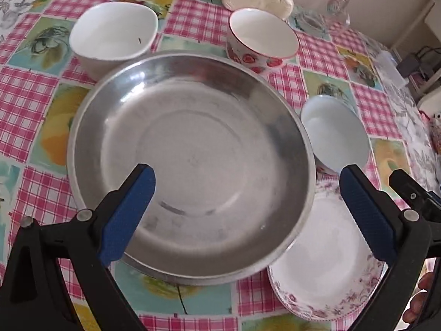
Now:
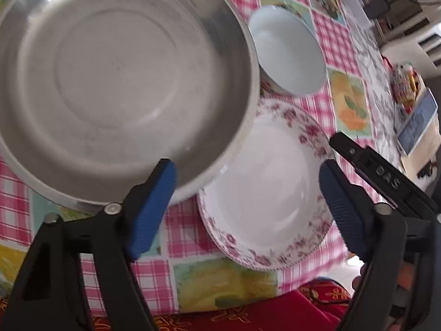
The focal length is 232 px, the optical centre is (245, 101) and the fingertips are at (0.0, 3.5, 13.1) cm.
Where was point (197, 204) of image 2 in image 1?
[266, 272]
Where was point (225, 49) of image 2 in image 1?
[284, 144]
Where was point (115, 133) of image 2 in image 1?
[197, 219]
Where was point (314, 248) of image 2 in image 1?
[364, 300]
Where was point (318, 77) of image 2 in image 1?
[363, 151]
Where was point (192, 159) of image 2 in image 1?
[264, 239]
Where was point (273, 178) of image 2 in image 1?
[329, 246]
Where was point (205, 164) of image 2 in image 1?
[276, 243]
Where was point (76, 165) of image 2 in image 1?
[166, 247]
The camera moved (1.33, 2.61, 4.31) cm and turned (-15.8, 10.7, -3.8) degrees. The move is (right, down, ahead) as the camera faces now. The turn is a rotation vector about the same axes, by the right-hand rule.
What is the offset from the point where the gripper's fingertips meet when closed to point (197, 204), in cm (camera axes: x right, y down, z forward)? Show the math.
In image 1: (266, 272)
Lens distortion: too large to triangulate
Estimated depth ≈ 19.5 cm
Right of the camera ≈ -4.5 cm
Down from the camera ≈ 9.4 cm
Offset = (right, down, depth) − fingertips = (-4.5, 9.4, 19.5) − (0.0, 3.5, 13.1) = (-4.5, 5.9, 6.4) cm
If I closed now, would that point be between the fingertips? no
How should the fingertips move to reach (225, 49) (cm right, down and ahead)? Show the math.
In image 1: (284, 144)
Lens distortion: small
Corrected for the turn = (284, 144) rotated by (15.8, -10.7, 3.8) degrees = (239, 80)
Shift in y = 80 − 49 = 31 px
Pixels from centre = 80 − 101 = -21 px
Depth = (focal length × move down − pixels from centre × move ahead) / shift = (232 × 2.61 − (-21) × 4.31) / 31 = (605.52 − (-90.51)) / 31 = 696.03 / 31 = 22.5 cm
Right of the camera ≈ -2.1 cm
Down from the camera ≈ -5.2 cm
Offset = (right, down, depth) − fingertips = (-2.1, -5.2, 22.5) − (0.0, 3.5, 13.1) = (-2.1, -8.7, 9.4) cm
If I closed now, would that point be between the fingertips? no
